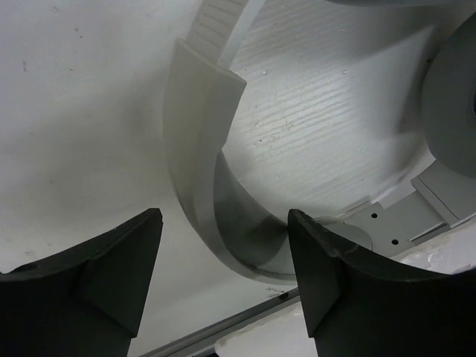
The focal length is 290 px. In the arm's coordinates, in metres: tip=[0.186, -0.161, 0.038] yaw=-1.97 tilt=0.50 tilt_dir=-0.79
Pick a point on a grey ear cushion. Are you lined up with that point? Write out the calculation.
Grey ear cushion: pixel (454, 97)
Spot straight below the gripper: (228, 214)
Gap right in the image: about 0.124 m
Gap up in the image: about 0.054 m
Image right, in the arm's axes = (cos(yaw), sin(yaw)) = (cos(-1.97), sin(-1.97)) = (-0.389, -0.921)
Image up, in the arm's axes = (-sin(yaw), cos(yaw)) = (0.921, -0.389)
Move = gap right * image right + gap up * image up = 0.124 * (-0.389, -0.921) + 0.054 * (0.921, -0.389) = (0.001, -0.135) m
New position = tip + move = (0.186, -0.161) + (0.001, -0.135) = (0.187, -0.296) m
Length of the move = sqrt(0.001^2 + (-0.135)^2) = 0.135 m
Lined up (within 0.02 m)? 0.135 >= 0.02, so no
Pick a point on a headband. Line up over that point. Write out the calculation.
Headband: pixel (194, 141)
Spot straight below the gripper: (228, 214)
Gap right in the image: about -0.016 m
Gap up in the image: about 0.052 m
Image right, in the arm's axes = (cos(yaw), sin(yaw)) = (cos(-1.97), sin(-1.97)) = (-0.389, -0.921)
Image up, in the arm's axes = (-sin(yaw), cos(yaw)) = (0.921, -0.389)
Move = gap right * image right + gap up * image up = -0.016 * (-0.389, -0.921) + 0.052 * (0.921, -0.389) = (0.054, -0.005) m
New position = tip + move = (0.186, -0.161) + (0.054, -0.005) = (0.240, -0.166) m
Length of the move = sqrt(0.054^2 + (-0.005)^2) = 0.054 m
Already lined up (within 0.02 m)? 0.054 >= 0.02, so no
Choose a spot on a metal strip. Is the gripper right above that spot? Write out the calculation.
Metal strip: pixel (245, 319)
Spot straight below the gripper: (228, 214)
Gap right in the image: about 0.018 m
Gap up in the image: about -0.128 m
Image right, in the arm's axes = (cos(yaw), sin(yaw)) = (cos(-1.97), sin(-1.97)) = (-0.389, -0.921)
Image up, in the arm's axes = (-sin(yaw), cos(yaw)) = (0.921, -0.389)
Move = gap right * image right + gap up * image up = 0.018 * (-0.389, -0.921) + (-0.128) * (0.921, -0.389) = (-0.125, 0.033) m
New position = tip + move = (0.186, -0.161) + (-0.125, 0.033) = (0.061, -0.128) m
Length of the move = sqrt((-0.125)^2 + 0.033^2) = 0.129 m
Lined up (within 0.02 m)? 0.129 >= 0.02, so no
